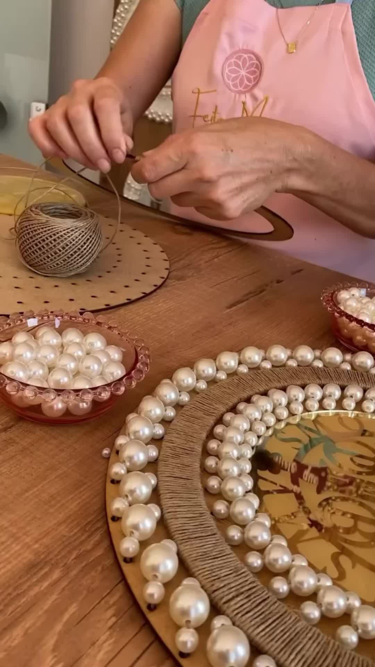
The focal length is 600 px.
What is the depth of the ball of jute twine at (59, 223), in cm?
53.2
